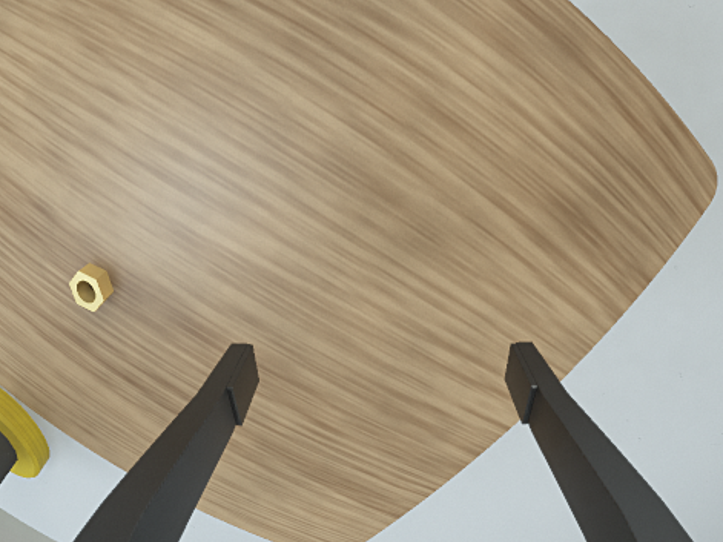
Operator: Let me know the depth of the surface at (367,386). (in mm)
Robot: 201 millimetres.
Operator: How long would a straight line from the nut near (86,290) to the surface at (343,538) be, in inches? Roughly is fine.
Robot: 9 inches.
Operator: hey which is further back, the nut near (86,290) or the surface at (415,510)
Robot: The surface at (415,510).
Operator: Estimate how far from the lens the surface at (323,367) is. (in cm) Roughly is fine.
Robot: 20 centimetres.
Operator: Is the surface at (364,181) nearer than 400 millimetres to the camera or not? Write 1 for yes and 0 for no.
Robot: 1
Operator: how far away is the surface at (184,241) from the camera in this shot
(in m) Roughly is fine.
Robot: 0.17 metres.
